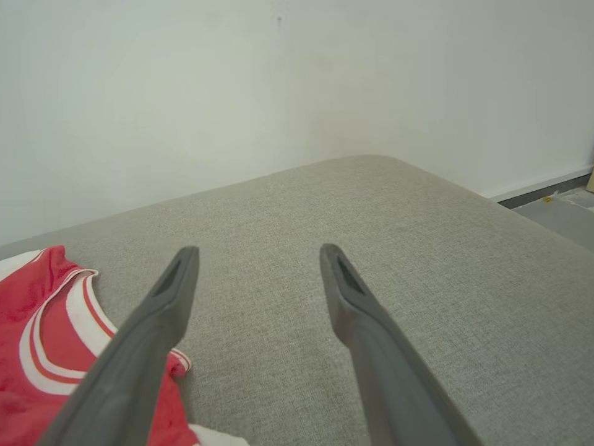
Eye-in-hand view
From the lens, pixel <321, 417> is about 0.151m away.
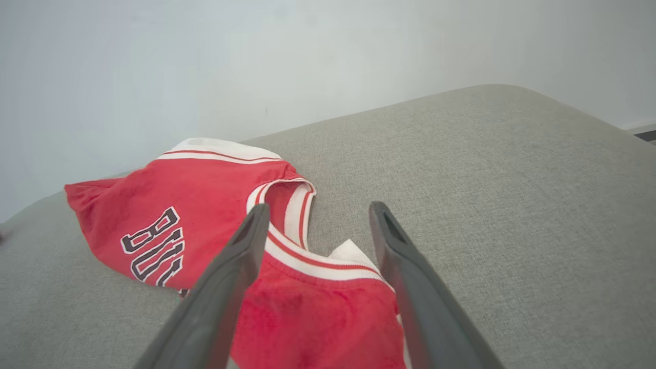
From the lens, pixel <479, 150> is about 0.271m away.
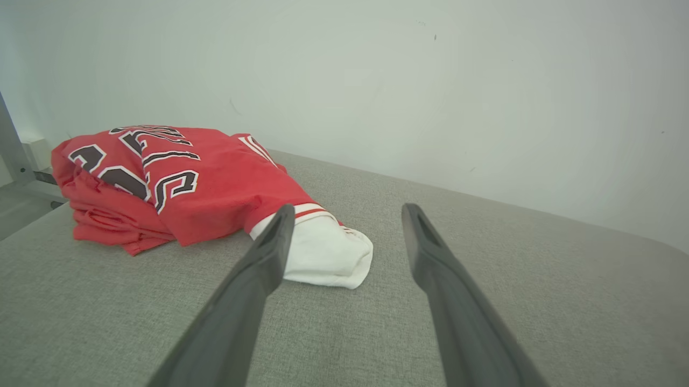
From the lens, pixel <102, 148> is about 0.230m away.
